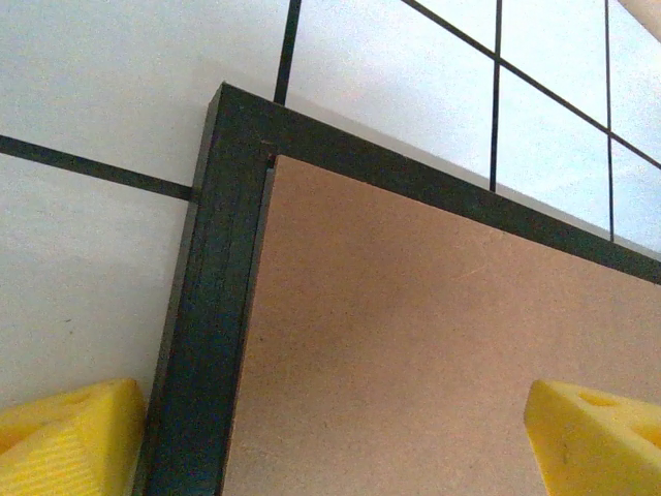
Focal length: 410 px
(1) the camera and the spot at column 98, row 307 less than 4.1 cm apart? Write 1 for yes and 0 for no.
Solution: 0
(2) The spot at column 459, row 324 to the spot at column 485, row 439, how far? Reply in plain English.
Solution: Approximately 4.5 cm.
(3) What is the depth value of the spot at column 276, row 168? Reply in plain English.
Solution: Depth: 11.7 cm.
(4) Tell me how far it is between the spot at column 276, row 168 and the spot at column 205, row 33. Reply in plain English.
Solution: roughly 4.4 cm
(5) Looking at this photo, what's the depth of the spot at column 459, row 324? Reply in plain English.
Solution: Somewhere near 15.1 cm.
(6) Tell me which of the spot at column 205, row 33 and the spot at column 453, row 150 sits nearer to the lens. Reply in plain English.
Solution: The spot at column 205, row 33 is in front.
(7) depth from camera for the spot at column 266, row 435
Reply in plain English.
Solution: The camera is 10.9 cm from the spot at column 266, row 435.
